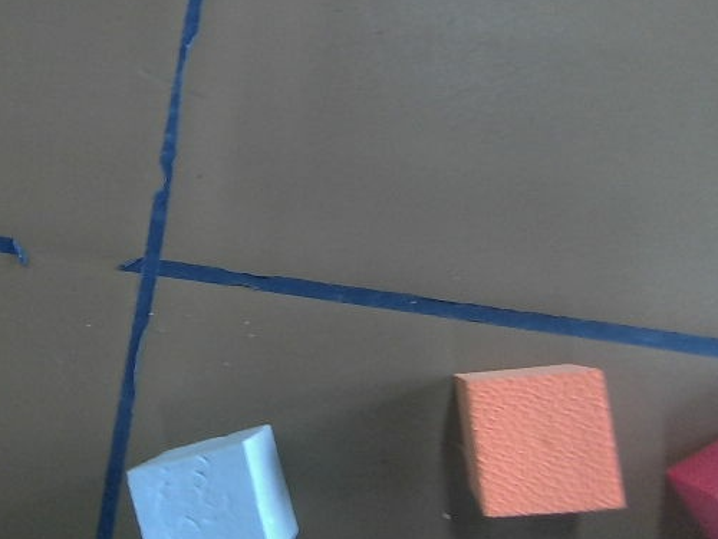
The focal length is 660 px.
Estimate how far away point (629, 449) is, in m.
0.344
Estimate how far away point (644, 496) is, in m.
0.340
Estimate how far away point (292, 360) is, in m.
0.374
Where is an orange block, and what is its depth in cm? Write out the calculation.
Position in the image: (536, 423)
Endpoints: (533, 368), (547, 512)
Span in pixels = √((547 − 533)² + (512 − 368)²) = 145 px
True span ≈ 6.3 cm
Depth = focal length × true span / span in pixels = 660 × 6.3 / 145 = 28.7 cm
